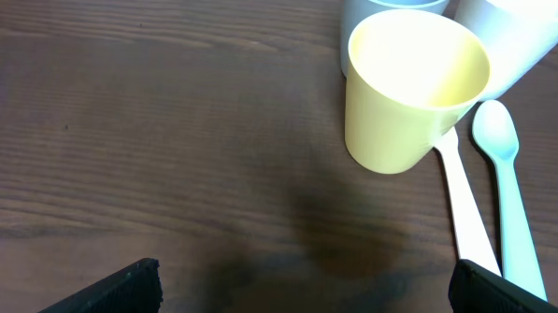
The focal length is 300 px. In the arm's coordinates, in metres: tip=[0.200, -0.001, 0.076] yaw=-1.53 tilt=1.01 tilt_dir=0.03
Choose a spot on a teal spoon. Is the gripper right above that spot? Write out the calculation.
Teal spoon: at (495, 135)
Spot straight below the gripper: (295, 311)
Error right in the image ~ 0.149 m
Error up in the image ~ 0.121 m
Image right, in the arm's axes = (cos(yaw), sin(yaw)) = (cos(-1.53), sin(-1.53)) = (0.041, -0.999)
Image up, in the arm's axes = (-sin(yaw), cos(yaw)) = (0.999, 0.041)
Move = error right * image right + error up * image up = 0.149 * (0.041, -0.999) + 0.121 * (0.999, 0.041) = (0.127, -0.144) m
New position = tip + move = (0.200, -0.001) + (0.127, -0.144) = (0.327, -0.145) m
Distance to move = sqrt(0.127**2 + (-0.144)**2) = 0.192 m
Lined up (within 0.02 m)? 0.192 >= 0.02, so no
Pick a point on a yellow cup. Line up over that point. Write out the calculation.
Yellow cup: at (418, 75)
Spot straight below the gripper: (295, 311)
Error right in the image ~ 0.080 m
Error up in the image ~ 0.141 m
Image right, in the arm's axes = (cos(yaw), sin(yaw)) = (cos(-1.53), sin(-1.53)) = (0.041, -0.999)
Image up, in the arm's axes = (-sin(yaw), cos(yaw)) = (0.999, 0.041)
Move = error right * image right + error up * image up = 0.080 * (0.041, -0.999) + 0.141 * (0.999, 0.041) = (0.144, -0.074) m
New position = tip + move = (0.200, -0.001) + (0.144, -0.074) = (0.344, -0.075) m
Distance to move = sqrt(0.144**2 + (-0.074)**2) = 0.162 m
Lined up before moving (within 0.02 m)? 0.162 >= 0.02, so no
